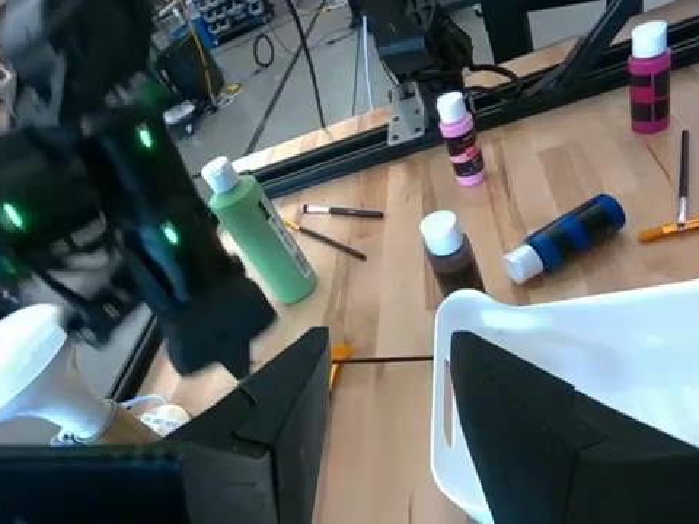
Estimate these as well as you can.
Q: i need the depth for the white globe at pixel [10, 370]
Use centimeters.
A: 29.7
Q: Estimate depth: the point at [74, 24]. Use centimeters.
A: 23.5
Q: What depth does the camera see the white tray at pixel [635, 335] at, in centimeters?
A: 30.0
